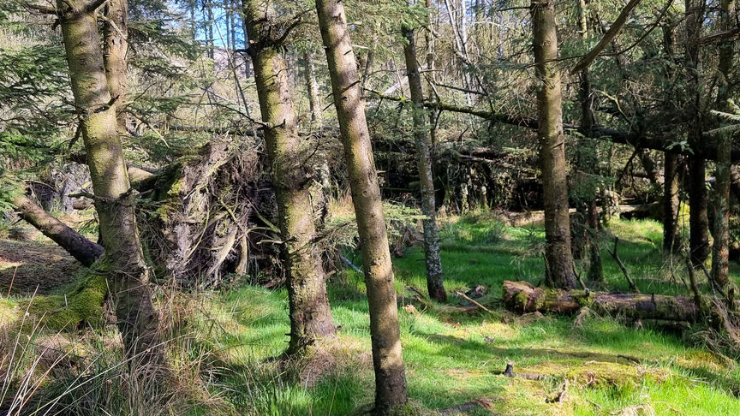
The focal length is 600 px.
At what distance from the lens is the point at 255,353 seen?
5905mm

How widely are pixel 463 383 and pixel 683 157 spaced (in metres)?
6.91

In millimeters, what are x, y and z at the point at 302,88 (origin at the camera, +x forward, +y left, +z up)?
(28573, 3149, 5620)

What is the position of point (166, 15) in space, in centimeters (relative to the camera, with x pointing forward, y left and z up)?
(1360, 451, 427)

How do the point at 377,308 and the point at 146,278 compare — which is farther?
the point at 146,278

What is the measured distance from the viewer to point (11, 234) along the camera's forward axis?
14.9 m

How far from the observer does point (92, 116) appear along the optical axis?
5379 millimetres

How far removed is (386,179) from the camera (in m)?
13.9

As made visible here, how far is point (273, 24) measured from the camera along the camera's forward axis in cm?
596

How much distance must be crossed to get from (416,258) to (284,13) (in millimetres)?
6095

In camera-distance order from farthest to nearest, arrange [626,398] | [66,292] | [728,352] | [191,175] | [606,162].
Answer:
[606,162], [191,175], [66,292], [728,352], [626,398]

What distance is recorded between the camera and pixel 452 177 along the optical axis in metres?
14.5

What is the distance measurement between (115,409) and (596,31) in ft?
28.1

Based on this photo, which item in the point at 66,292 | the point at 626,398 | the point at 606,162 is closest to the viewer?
the point at 626,398

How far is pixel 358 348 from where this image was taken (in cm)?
620

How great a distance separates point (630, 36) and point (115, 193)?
7.72m

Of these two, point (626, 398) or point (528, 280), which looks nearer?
point (626, 398)

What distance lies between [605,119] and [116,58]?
29.8 ft

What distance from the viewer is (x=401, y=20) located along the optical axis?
7.72 meters

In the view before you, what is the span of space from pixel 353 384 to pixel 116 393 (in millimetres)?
2026

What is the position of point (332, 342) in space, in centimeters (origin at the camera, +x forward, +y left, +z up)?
(591, 36, -133)

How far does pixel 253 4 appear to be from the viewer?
6.06 meters

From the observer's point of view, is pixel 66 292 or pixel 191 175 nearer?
pixel 66 292
